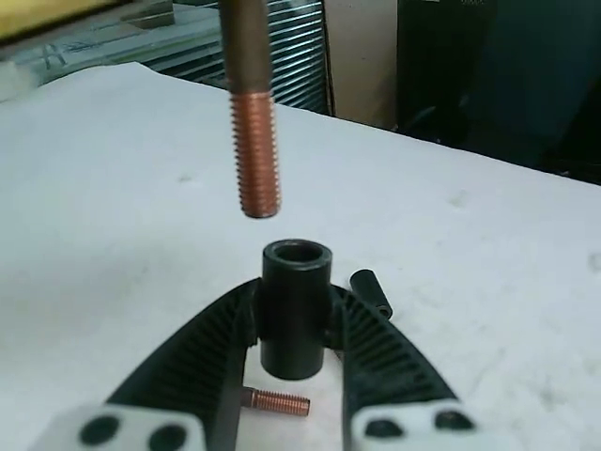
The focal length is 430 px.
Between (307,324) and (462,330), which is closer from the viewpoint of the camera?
(307,324)

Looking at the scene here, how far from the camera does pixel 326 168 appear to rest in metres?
0.412

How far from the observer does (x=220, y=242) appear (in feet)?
1.088

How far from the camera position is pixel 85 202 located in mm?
379

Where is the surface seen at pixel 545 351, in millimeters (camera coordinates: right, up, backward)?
(140, -75, -242)

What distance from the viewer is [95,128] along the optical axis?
0.502 meters

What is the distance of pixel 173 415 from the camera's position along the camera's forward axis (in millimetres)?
76

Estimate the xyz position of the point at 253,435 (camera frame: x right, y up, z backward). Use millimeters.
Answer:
(-21, -106, -209)

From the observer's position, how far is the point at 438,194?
371mm

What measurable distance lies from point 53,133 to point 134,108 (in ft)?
0.326

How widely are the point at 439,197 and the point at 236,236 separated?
0.175 metres

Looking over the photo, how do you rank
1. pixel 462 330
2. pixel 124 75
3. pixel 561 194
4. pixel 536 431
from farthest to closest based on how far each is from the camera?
pixel 124 75 → pixel 561 194 → pixel 462 330 → pixel 536 431

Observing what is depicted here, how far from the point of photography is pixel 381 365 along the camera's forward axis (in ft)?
0.306

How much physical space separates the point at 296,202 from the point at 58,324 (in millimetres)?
197

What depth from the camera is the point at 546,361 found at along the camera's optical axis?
23.6 centimetres

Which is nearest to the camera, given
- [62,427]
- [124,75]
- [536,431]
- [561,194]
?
[62,427]

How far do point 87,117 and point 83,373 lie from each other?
380mm

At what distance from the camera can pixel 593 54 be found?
0.372 meters

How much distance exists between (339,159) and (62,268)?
10.22 inches

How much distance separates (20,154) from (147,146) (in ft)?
0.437

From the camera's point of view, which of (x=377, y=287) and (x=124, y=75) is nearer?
(x=377, y=287)

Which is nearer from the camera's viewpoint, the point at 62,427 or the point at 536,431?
the point at 62,427

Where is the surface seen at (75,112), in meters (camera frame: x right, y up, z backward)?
(-0.280, 0.135, -0.543)
